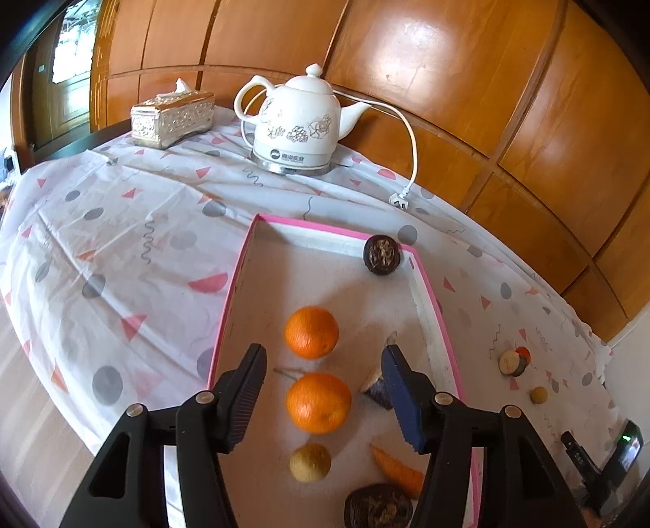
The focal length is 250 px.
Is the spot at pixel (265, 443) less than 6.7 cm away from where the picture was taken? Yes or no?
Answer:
no
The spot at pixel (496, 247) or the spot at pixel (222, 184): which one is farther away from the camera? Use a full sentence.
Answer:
Out of the spot at pixel (496, 247) and the spot at pixel (222, 184), the one further from the camera is the spot at pixel (496, 247).
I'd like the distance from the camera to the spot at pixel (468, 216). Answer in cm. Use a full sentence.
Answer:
As far as I can tell, the spot at pixel (468, 216) is 46.0 cm from the camera.
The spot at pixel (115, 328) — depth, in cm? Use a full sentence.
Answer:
In this image, the depth of the spot at pixel (115, 328) is roughly 15.0 cm.
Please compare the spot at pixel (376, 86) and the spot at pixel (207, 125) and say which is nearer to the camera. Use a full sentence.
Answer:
In this photo, of the spot at pixel (376, 86) and the spot at pixel (207, 125), the one closer to the camera is the spot at pixel (376, 86).
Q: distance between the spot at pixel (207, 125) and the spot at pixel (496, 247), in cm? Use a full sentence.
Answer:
The distance of the spot at pixel (207, 125) from the spot at pixel (496, 247) is about 69.5 cm.
